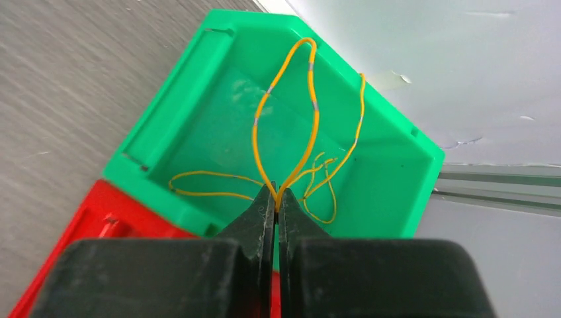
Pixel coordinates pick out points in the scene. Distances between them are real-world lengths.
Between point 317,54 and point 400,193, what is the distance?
11.3 centimetres

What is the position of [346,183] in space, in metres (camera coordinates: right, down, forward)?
(0.057, 0.021, 0.252)

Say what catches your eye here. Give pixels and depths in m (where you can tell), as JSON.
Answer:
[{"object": "yellow cable", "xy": [311, 119]}, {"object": "green bin", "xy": [192, 132], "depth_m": 0.203}]

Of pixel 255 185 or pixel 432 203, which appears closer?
pixel 255 185

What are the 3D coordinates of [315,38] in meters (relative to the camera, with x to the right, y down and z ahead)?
(0.018, -0.066, 0.156)

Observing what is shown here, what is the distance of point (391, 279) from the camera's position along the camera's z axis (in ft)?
0.104

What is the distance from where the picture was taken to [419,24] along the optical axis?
200 millimetres

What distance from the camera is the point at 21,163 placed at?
0.163 metres

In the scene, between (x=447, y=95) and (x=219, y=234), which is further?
(x=447, y=95)

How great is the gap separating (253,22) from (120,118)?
105 mm

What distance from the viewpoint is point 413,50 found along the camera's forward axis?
0.724 ft

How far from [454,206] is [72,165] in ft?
1.120

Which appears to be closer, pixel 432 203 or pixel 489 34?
pixel 489 34

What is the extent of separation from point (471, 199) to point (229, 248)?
0.324 metres

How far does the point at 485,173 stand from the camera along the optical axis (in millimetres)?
276

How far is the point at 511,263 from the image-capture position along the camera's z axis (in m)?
0.234

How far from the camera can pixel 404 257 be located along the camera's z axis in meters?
0.033

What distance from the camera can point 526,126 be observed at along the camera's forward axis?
21.6cm
